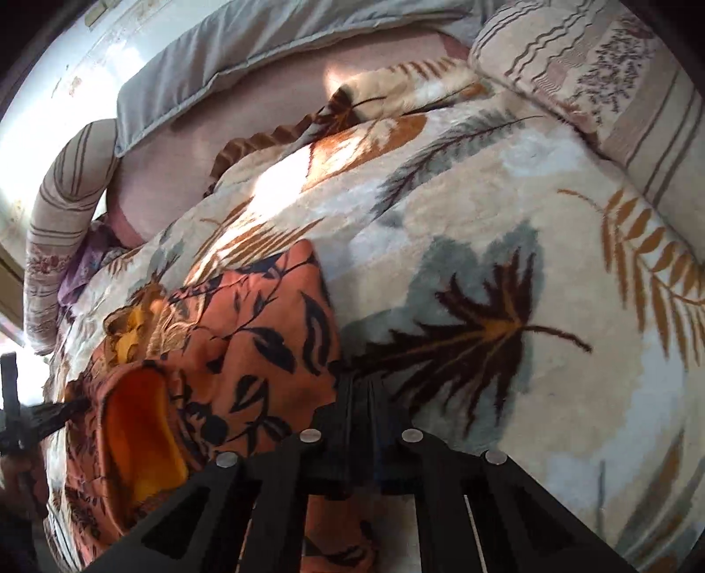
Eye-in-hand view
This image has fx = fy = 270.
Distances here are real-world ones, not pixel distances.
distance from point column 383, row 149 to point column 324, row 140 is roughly 7.1 cm
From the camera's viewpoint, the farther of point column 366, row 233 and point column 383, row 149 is point column 383, row 149.
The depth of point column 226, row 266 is 22.8 cm.
